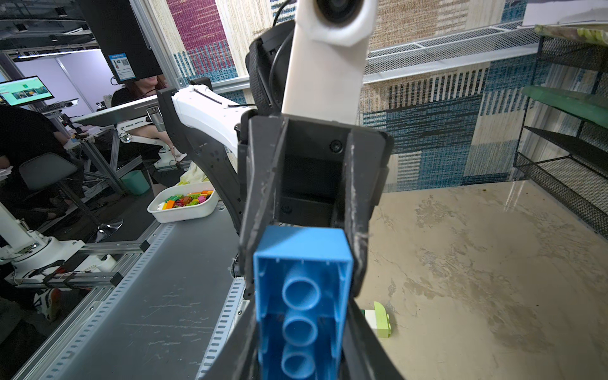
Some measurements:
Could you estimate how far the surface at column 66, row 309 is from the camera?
about 66.8 cm
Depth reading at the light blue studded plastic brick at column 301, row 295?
about 7.4 cm
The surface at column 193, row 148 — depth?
about 40.2 cm
